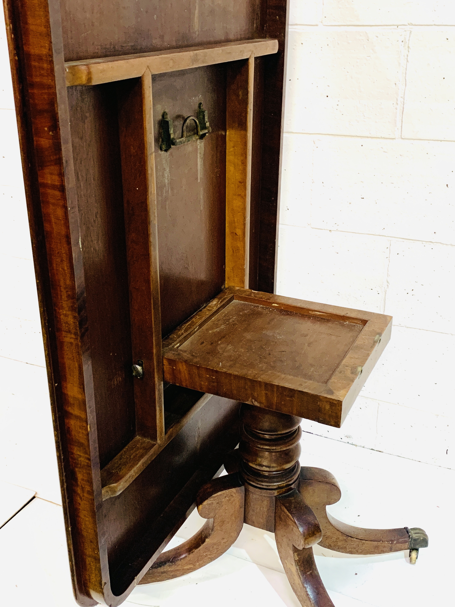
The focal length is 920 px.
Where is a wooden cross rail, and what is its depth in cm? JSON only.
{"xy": [163, 61], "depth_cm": 148.8}
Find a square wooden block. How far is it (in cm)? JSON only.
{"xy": [277, 352], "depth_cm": 167.1}
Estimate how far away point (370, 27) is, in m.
1.942
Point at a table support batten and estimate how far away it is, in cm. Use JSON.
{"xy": [142, 251], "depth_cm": 156.1}
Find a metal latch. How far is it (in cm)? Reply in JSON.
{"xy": [184, 137], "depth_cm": 166.7}
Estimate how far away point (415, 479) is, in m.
2.225
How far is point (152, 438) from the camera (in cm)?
169.2
